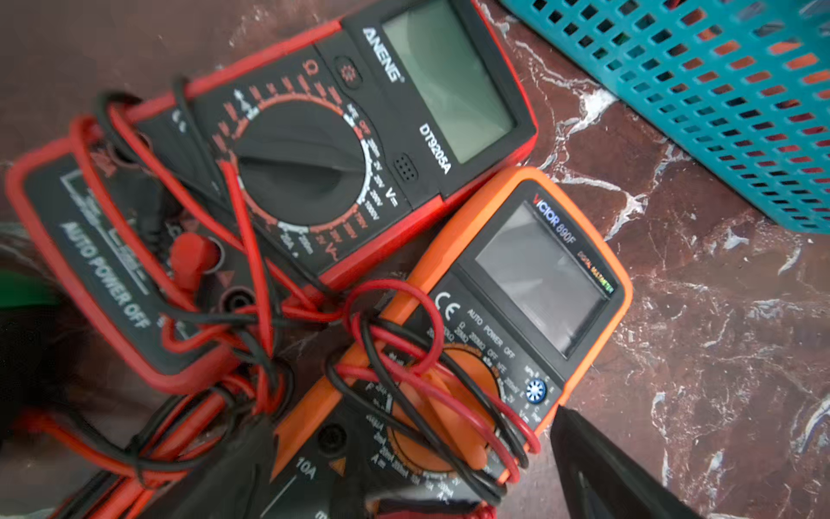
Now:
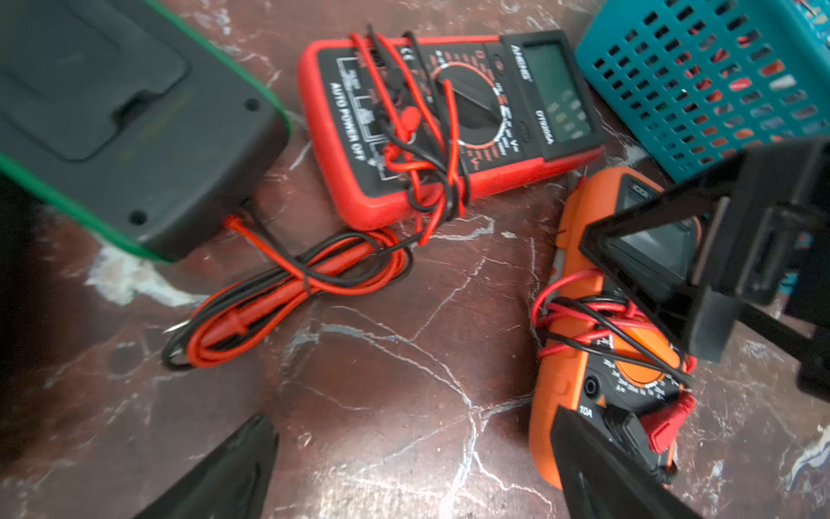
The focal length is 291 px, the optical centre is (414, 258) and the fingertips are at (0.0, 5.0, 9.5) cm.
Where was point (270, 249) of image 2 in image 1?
[90, 447]
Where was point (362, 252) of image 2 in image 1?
[215, 405]
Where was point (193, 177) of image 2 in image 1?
out of view
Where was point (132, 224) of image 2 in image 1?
out of view
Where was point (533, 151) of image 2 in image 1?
[421, 193]
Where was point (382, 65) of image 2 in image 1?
[135, 162]
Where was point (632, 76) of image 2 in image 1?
[587, 15]
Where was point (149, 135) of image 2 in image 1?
out of view
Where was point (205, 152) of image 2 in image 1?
out of view
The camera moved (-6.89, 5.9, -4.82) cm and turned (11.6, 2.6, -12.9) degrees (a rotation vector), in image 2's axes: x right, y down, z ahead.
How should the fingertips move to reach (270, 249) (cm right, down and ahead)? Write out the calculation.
Same point in image 1: (90, 447)
Lens distortion: small
Corrected for the turn = (90, 447) rotated by (-11.6, -2.6, 12.9) degrees = (-44, 457)
Shift in x = -44 - 270 = -314 px
Pixels from centre = -44 - 414 = -458 px
Depth = (focal length * move right - pixels from centre * move ahead) / shift = (291 * (-6.89) - (-458) * (-4.82)) / (-314) = (-2004.99 - 2207.56) / (-314) = -4212.55 / (-314) = 13.4 cm
Right of the camera = (x - centre x) * depth / focal length = (270 - 414) * 13.4 / 291 = -6.6 cm
Down from the camera = (y - centre y) * depth / focal length = (249 - 258) * 13.4 / 291 = -0.4 cm
From the fingertips = (right, down, depth) - fingertips = (-6.6, -0.4, 13.4) - (0.0, 5.0, 9.5) = (-6.6, -5.4, 3.9) cm
Between the fingers? no
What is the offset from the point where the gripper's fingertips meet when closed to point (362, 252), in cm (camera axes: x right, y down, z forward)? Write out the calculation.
Same point in image 1: (215, 405)
Lens distortion: small
Corrected for the turn = (215, 405) rotated by (-11.6, -2.6, 12.9) degrees = (129, 434)
Shift in x = 129 - 362 = -233 px
Pixels from centre = 129 - 414 = -285 px
Depth = (focal length * move right - pixels from centre * move ahead) / shift = (291 * (-6.89) - (-285) * (-4.82)) / (-233) = (-2004.99 - 1373.7) / (-233) = -3378.69 / (-233) = 14.5 cm
Right of the camera = (x - centre x) * depth / focal length = (362 - 414) * 14.5 / 291 = -2.6 cm
Down from the camera = (y - centre y) * depth / focal length = (252 - 258) * 14.5 / 291 = -0.3 cm
From the fingertips = (right, down, depth) - fingertips = (-2.6, -0.3, 14.5) - (0.0, 5.0, 9.5) = (-2.6, -5.3, 5.0) cm
Between the fingers? no
